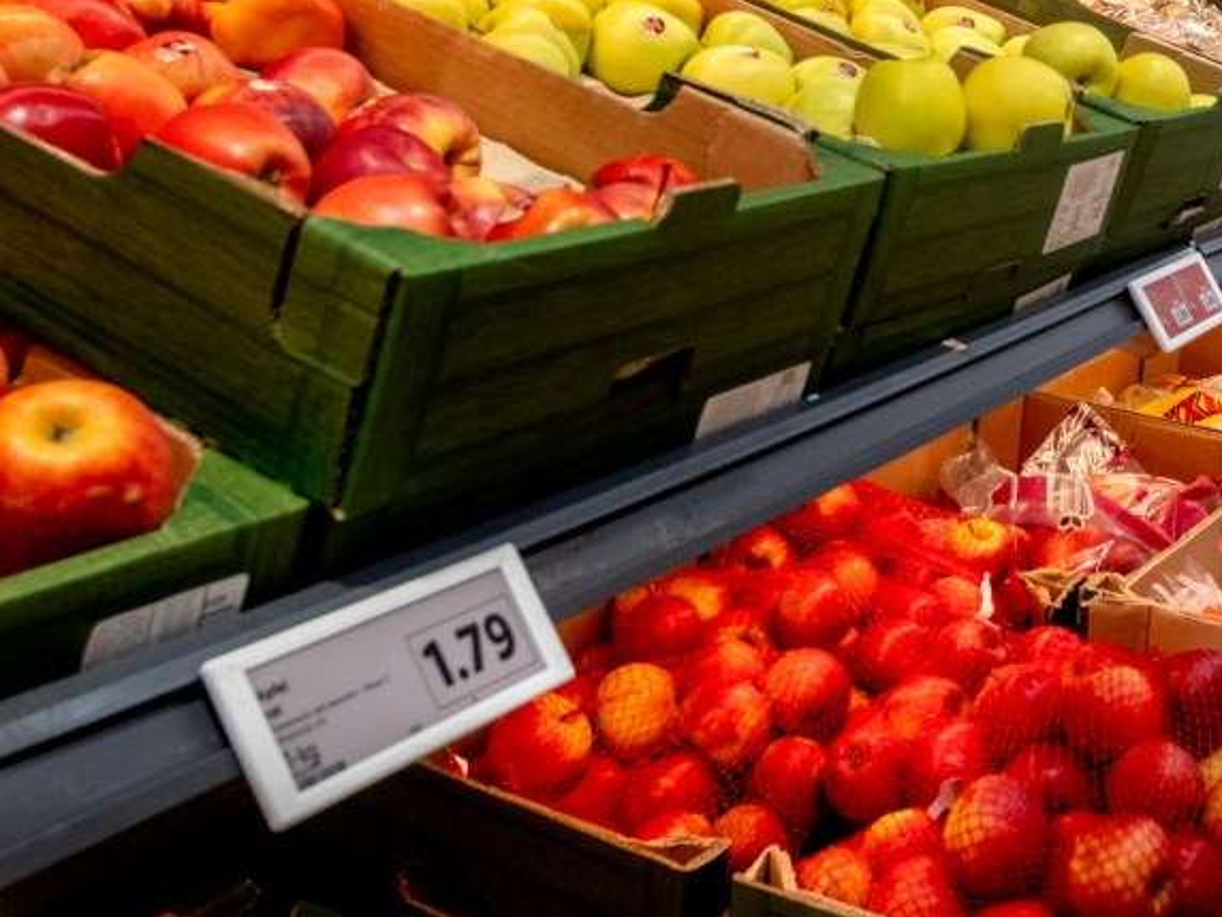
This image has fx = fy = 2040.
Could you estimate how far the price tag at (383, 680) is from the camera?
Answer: around 0.606 m
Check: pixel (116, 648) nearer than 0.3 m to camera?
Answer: no
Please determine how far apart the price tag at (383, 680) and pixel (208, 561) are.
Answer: around 0.064 m
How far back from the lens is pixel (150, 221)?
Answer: around 0.634 m
